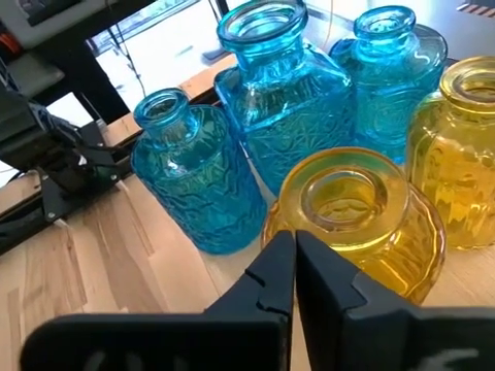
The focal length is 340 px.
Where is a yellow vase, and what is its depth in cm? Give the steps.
Position in the image: (351, 201)
Endpoints: (283, 185), (445, 246)
Size in the image = sqrt((445 - 283)^2 + (246 - 185)^2) = 173 px
Physical size: about 6.3 cm
Distance from the camera = focal length * physical size / size in the image = 340 * 6.3 / 173 = 12.4 cm
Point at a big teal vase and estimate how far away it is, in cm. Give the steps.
Position in the image: (287, 93)
Endpoints: (230, 117), (328, 56)
Size in the image = sqrt((328 - 230)^2 + (117 - 56)^2) = 115 px
Physical size: about 6.2 cm
Distance from the camera = focal length * physical size / size in the image = 340 * 6.2 / 115 = 18.3 cm
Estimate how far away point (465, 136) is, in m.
0.14
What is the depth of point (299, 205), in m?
0.12
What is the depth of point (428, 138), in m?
0.16
